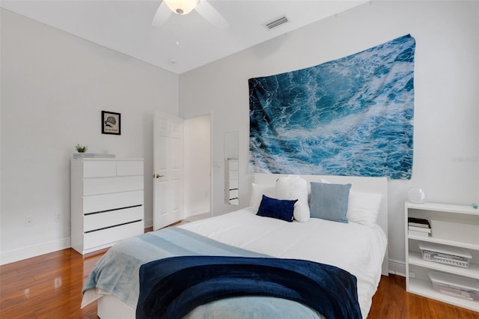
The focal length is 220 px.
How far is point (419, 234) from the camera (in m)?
2.021
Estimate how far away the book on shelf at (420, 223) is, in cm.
207.8
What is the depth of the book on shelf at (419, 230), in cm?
202.5
